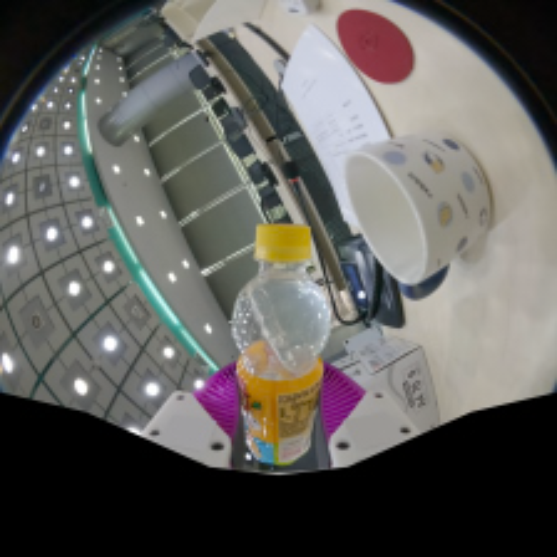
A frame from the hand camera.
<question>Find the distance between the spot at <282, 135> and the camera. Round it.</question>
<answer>It's 1.4 m away.</answer>
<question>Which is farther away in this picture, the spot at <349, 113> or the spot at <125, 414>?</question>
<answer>My answer is the spot at <125, 414>.</answer>
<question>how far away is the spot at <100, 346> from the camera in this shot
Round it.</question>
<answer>The camera is 1.5 m from the spot at <100, 346>.</answer>
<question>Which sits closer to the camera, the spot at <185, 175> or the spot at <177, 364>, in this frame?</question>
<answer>The spot at <177, 364>, I think.</answer>
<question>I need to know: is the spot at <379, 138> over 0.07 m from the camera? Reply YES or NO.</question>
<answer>YES</answer>
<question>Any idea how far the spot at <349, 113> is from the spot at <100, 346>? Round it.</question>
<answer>Looks like 2.5 m.</answer>
